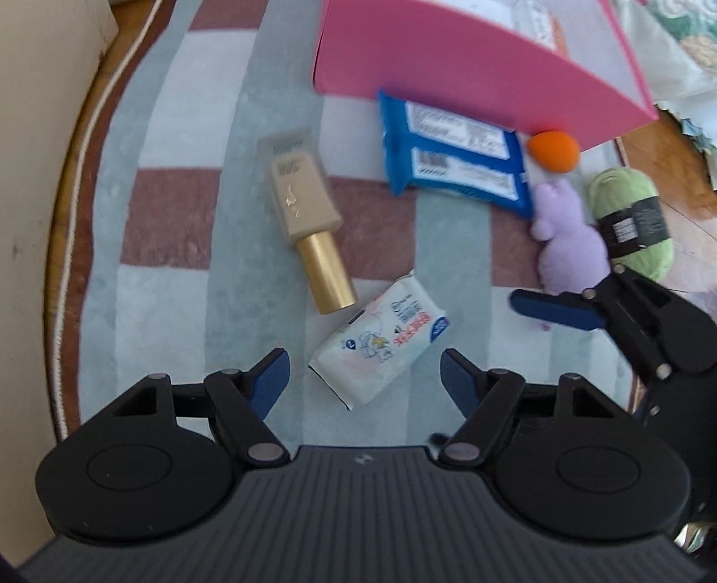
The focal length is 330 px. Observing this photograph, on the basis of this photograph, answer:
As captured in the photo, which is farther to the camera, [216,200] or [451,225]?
[451,225]

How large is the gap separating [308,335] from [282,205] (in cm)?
8.1

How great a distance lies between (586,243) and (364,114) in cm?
20.1

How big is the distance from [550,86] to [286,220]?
0.20 metres

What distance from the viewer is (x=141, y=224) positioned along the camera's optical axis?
0.18 metres

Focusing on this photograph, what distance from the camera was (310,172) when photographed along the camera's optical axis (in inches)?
7.12

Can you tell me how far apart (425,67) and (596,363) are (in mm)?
303

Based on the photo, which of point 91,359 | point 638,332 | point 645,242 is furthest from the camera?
point 645,242

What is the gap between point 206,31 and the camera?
205 millimetres

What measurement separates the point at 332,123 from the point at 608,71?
28.8 centimetres

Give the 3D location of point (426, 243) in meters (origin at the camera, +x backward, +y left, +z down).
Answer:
(-0.229, -0.045, -0.023)

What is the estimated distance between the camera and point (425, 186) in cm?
21.3

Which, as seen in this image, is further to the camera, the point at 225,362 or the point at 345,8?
the point at 225,362

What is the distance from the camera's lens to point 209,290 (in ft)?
0.63

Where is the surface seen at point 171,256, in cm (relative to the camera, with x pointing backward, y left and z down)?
(-18.8, 12.0, -1.3)

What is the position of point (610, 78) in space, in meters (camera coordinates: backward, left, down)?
(-0.218, -0.248, -0.198)

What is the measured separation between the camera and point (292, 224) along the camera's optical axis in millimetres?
176

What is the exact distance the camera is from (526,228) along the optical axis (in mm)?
253

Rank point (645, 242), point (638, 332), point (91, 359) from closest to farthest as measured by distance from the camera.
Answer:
point (638, 332), point (91, 359), point (645, 242)

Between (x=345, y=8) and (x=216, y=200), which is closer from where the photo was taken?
(x=345, y=8)

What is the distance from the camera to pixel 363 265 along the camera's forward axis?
217 millimetres

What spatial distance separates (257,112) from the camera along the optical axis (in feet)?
0.69

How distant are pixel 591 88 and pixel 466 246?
15.9 centimetres
